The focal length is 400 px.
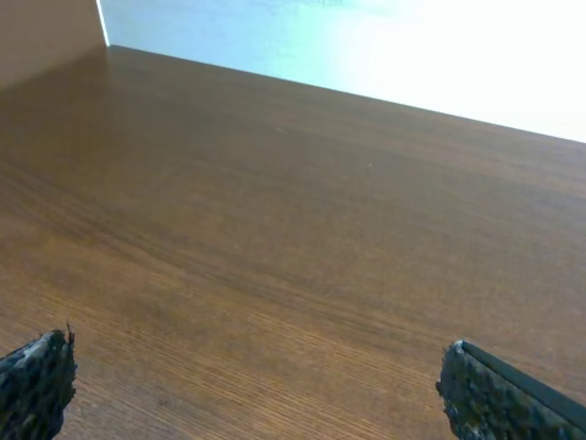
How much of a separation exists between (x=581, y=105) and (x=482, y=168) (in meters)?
0.177

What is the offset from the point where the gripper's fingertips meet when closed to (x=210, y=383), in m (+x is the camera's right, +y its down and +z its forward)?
(-0.044, 0.067, 0.147)

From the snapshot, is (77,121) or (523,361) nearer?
(523,361)

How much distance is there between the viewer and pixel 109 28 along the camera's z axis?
66.3 cm

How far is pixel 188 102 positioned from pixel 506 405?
0.530m

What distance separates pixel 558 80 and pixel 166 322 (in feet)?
1.784

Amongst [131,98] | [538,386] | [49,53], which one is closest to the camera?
[538,386]

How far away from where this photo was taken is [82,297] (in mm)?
277

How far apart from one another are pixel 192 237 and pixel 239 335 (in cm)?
10.5

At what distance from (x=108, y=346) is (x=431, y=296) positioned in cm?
23.9

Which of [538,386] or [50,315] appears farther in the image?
[50,315]

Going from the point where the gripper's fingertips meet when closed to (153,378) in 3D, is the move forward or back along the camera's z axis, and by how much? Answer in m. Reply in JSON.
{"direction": "forward", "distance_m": 0.145}

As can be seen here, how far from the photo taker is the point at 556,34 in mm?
488

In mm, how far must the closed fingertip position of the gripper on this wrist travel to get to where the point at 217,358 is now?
174

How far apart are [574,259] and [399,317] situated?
0.616 feet

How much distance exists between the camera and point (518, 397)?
0.245 ft

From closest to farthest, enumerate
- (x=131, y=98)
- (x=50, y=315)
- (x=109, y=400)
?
(x=109, y=400) → (x=50, y=315) → (x=131, y=98)

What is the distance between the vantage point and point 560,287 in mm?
337

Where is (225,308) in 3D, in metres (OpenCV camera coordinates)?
(-0.050, 0.064, 0.285)

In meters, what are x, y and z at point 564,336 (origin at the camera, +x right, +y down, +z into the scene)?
(0.197, 0.085, 0.300)

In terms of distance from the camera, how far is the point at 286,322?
0.925ft

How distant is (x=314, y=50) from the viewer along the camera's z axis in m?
0.582

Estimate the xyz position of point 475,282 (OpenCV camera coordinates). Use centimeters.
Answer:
(14.8, 5.1, 33.2)

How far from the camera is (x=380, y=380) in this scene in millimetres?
256

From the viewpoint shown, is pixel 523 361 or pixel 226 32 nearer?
pixel 523 361

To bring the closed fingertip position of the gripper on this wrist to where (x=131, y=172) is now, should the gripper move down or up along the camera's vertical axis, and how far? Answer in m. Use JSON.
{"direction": "up", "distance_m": 0.083}

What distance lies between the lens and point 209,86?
1.898ft
